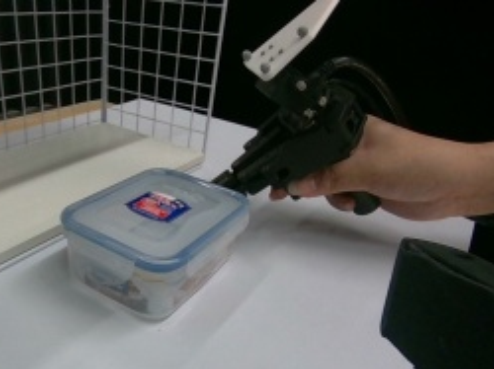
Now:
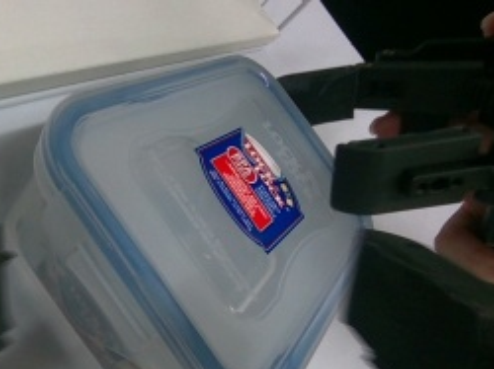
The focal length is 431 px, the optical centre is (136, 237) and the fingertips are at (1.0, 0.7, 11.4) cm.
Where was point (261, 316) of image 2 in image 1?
[170, 240]
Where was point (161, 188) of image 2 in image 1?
[110, 218]
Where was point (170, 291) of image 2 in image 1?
[122, 243]
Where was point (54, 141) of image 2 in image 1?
[63, 219]
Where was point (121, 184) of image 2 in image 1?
[93, 222]
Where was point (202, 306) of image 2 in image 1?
[139, 244]
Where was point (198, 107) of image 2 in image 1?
[125, 192]
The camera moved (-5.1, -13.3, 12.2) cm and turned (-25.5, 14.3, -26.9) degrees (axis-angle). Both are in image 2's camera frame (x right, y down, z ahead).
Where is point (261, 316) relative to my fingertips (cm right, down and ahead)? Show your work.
In image 1: (170, 240)
Lens distortion: small
With the camera's turn undone = (170, 240) rotated by (25.5, -14.3, 26.9) degrees = (105, 31)
Parallax in y = 31 - 316 = -285 px
Pixels from centre = 31 - 237 = -206 px
Depth = (focal length × move down - pixels from centre × move ahead) / parallax = (431 × (-13.3) - (-206) × 12.2) / (-285) = (-5732.3 - (-2513.2)) / (-285) = -3219.1 / (-285) = 11.3 cm
Right of the camera = (x - centre x) × depth / focal length = (261 - 136) × 11.3 / 431 = 3.3 cm
Down from the camera = (y - centre y) × depth / focal length = (316 - 237) × 11.3 / 431 = 2.1 cm
From the fingertips = (right, down, depth) - fingertips = (3.3, 2.1, 11.3) - (1.0, 0.7, 11.4) = (2.3, 1.4, -0.1) cm
Would the fingertips close on that exact spot? maybe
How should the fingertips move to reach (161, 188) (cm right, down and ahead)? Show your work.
In image 1: (110, 218)
Lens distortion: small
With the camera's turn undone = (110, 218) rotated by (25.5, -14.3, 26.9) degrees = (54, -32)
Parallax in y = -32 - 188 = -220 px
Pixels from centre = -32 - 237 = -269 px
Depth = (focal length × move down - pixels from centre × move ahead) / parallax = (431 × (-13.3) - (-269) × 12.2) / (-220) = (-5732.3 - (-3281.8)) / (-220) = -2450.5 / (-220) = 11.1 cm
Right of the camera = (x - centre x) × depth / focal length = (161 - 136) × 11.1 / 431 = 0.6 cm
Down from the camera = (y - centre y) × depth / focal length = (188 - 237) × 11.1 / 431 = -1.3 cm
From the fingertips = (right, down, depth) - fingertips = (0.6, -1.3, 11.1) - (1.0, 0.7, 11.4) = (-0.4, -2.0, -0.3) cm
Would the fingertips close on that exact spot? no
